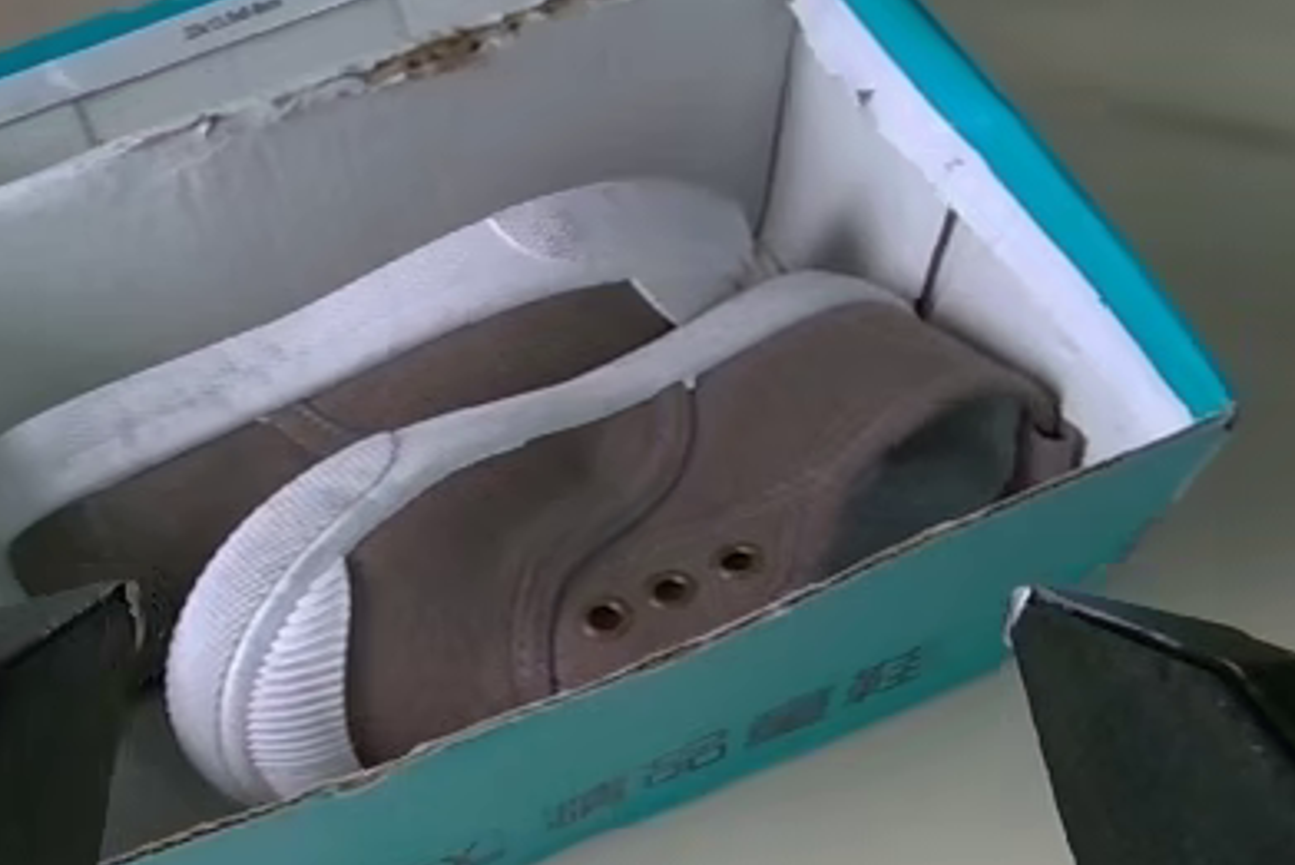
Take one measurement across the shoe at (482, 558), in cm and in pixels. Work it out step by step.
Physical size ≈ 15.1 cm
Opposite edges: (166, 682), (990, 361)
Apparent size = sqrt((990 - 166)^2 + (682 - 361)^2) = 884 px
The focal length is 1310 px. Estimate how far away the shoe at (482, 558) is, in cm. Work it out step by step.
Depth = focal length * physical size / apparent size = 1310 * 15.1 / 884 = 22.4 cm
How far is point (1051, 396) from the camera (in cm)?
22.1
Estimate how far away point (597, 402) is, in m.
0.23
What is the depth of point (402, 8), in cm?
32.0
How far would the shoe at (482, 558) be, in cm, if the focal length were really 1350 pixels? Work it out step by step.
Depth = focal length * physical size / apparent size = 1350 * 15.1 / 884 = 23.1 cm
